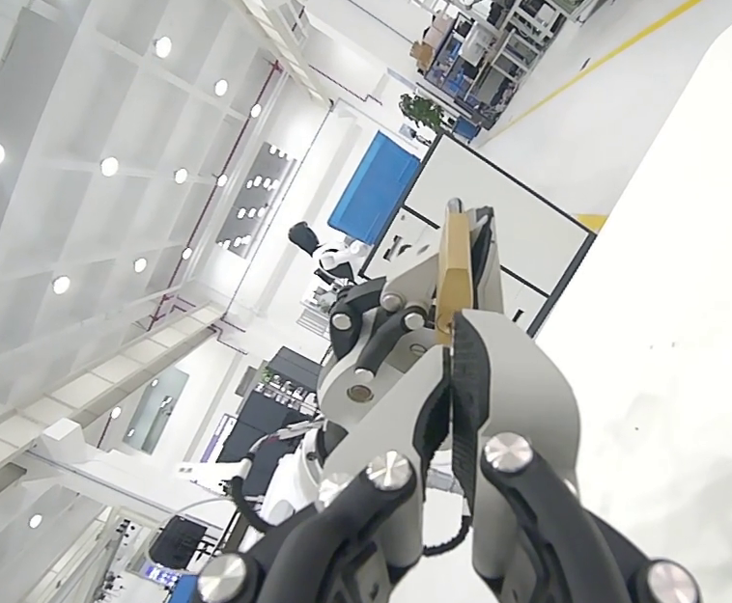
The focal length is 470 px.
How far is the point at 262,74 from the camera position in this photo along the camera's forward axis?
6.365 m

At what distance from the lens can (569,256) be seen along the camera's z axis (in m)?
1.946

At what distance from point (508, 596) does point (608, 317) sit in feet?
1.355

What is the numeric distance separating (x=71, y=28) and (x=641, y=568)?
15.416ft

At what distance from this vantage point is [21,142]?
3.682 m

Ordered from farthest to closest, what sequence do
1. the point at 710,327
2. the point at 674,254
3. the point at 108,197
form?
the point at 108,197
the point at 674,254
the point at 710,327

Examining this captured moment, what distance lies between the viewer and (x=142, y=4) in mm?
4178

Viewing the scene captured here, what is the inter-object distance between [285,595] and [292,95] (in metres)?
6.997

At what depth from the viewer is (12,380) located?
179.33 inches

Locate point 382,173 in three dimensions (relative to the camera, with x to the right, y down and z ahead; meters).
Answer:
(0.078, -0.558, 2.061)

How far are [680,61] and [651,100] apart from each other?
0.215 m

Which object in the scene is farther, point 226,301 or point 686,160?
point 226,301

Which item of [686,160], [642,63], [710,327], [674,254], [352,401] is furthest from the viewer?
[642,63]

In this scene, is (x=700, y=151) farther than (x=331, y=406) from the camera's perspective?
Yes

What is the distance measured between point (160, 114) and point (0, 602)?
537.2 centimetres

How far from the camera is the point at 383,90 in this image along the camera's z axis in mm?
6198

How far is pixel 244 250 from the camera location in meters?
6.308

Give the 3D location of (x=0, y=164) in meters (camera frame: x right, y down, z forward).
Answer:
(-2.662, -1.002, 3.606)

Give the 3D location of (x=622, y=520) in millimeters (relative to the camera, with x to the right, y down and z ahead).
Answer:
(179, 152, 292)

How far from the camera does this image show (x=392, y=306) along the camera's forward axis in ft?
0.630

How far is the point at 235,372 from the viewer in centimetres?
599.7

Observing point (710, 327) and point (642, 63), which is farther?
point (642, 63)

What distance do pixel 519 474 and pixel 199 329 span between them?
20.910 feet
